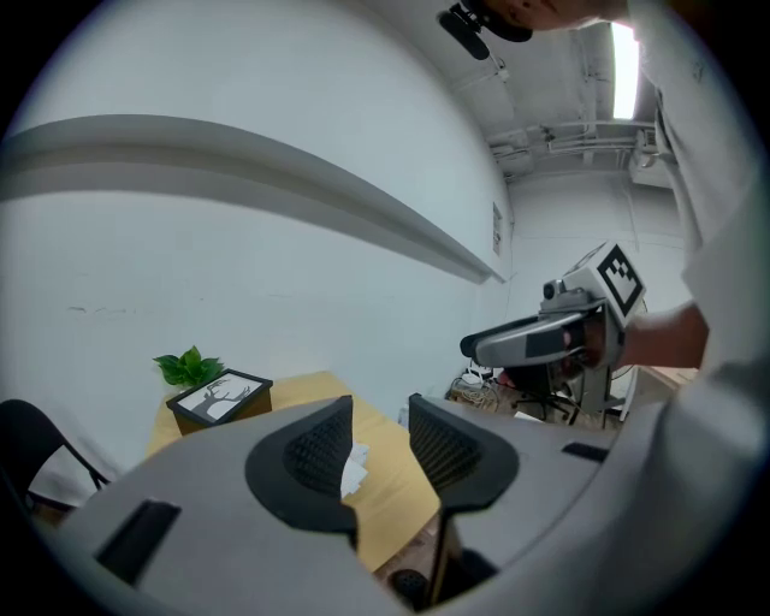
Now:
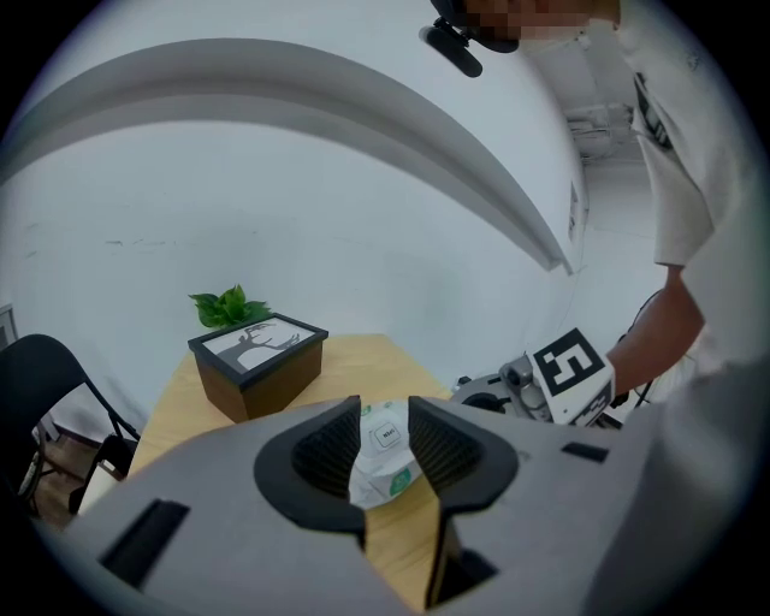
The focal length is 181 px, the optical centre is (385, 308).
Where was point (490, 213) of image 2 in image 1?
[413, 250]
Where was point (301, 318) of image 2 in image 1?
[248, 371]
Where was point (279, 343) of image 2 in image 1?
[235, 396]
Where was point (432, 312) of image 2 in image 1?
[369, 344]
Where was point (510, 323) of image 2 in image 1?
[450, 338]
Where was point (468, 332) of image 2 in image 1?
[408, 355]
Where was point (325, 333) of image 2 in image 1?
[270, 383]
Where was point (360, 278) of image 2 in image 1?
[298, 327]
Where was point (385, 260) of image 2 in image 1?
[318, 308]
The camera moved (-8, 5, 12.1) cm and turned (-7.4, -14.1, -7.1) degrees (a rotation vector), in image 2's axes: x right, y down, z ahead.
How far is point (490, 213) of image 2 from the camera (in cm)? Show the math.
In image 1: (413, 250)
Lens distortion: too large to triangulate
Depth by eye ≈ 78.2 cm
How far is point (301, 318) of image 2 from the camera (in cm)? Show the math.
In image 1: (248, 371)
Lens distortion: too large to triangulate
Depth by eye ≈ 52.6 cm
